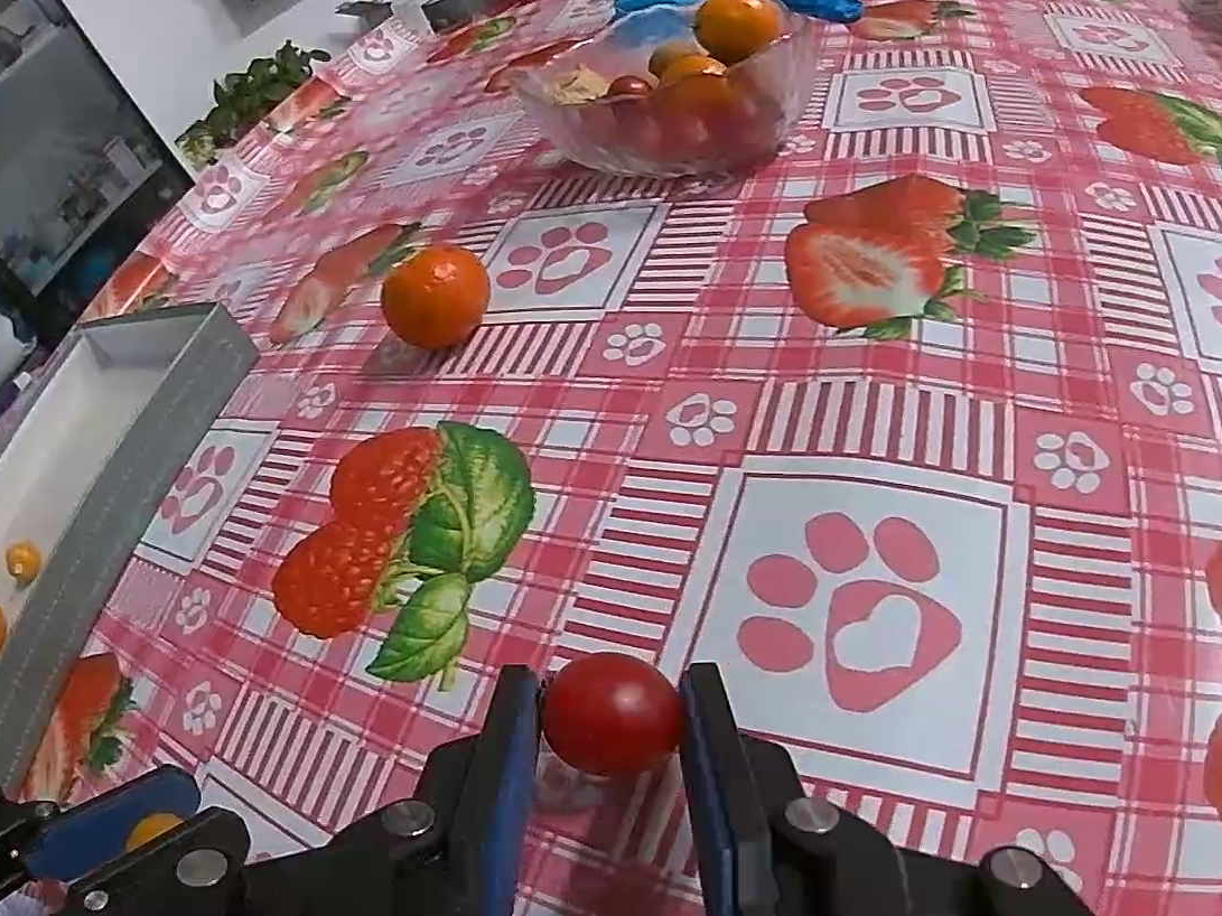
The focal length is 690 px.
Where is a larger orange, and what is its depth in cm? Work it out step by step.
Location: (438, 297)
Edges: (393, 333), (481, 263)
Apparent span = sqrt((481 - 393)**2 + (333 - 263)**2) = 112 px
True span ~ 3.8 cm
Depth = focal length * true span / apparent span = 690 * 3.8 / 112 = 23.4 cm
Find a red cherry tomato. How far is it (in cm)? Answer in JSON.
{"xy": [612, 717], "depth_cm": 10.9}
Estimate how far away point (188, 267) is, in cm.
42.5
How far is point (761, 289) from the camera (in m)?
0.20
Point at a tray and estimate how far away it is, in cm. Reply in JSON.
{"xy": [58, 489], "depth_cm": 31.4}
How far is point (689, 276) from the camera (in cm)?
21.6
